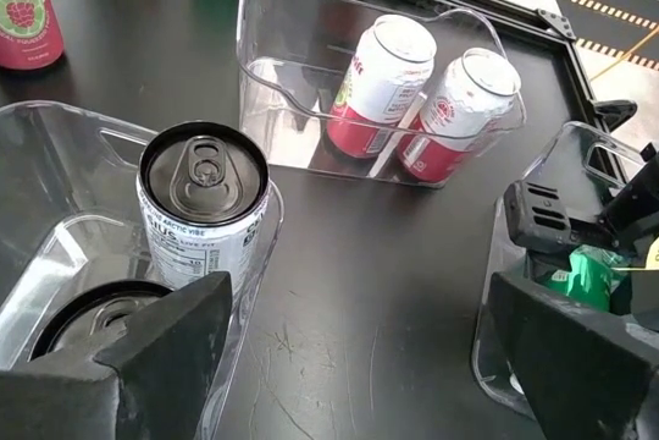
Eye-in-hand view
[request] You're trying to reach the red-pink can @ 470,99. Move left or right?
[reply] right
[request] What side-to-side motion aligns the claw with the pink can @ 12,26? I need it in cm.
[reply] left by 25.6 centimeters
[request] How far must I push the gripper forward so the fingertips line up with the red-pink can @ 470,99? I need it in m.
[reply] approximately 0.241 meters
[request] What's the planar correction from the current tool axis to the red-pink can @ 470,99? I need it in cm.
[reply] right by 10.8 centimeters, up by 3.5 centimeters
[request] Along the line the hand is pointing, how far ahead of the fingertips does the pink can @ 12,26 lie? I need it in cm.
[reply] approximately 24.5 centimeters
